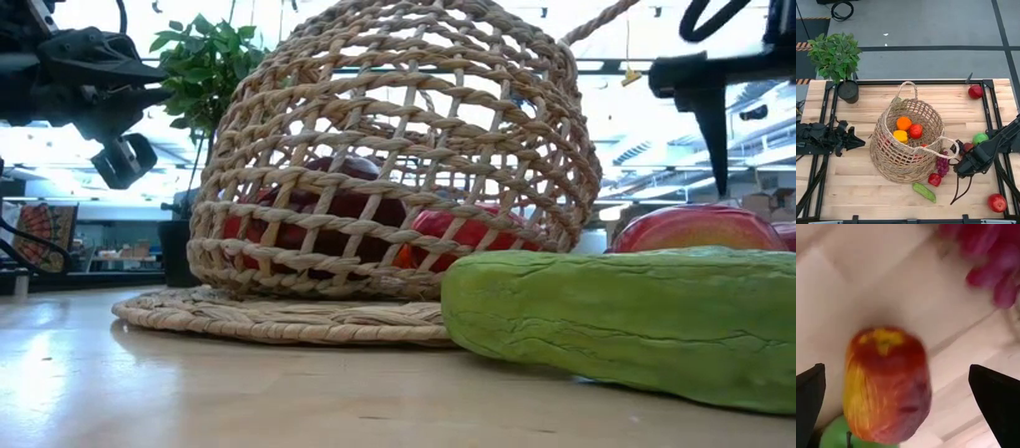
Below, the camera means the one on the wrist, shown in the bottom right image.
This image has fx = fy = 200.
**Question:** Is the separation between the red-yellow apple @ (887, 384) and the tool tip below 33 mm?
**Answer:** Yes

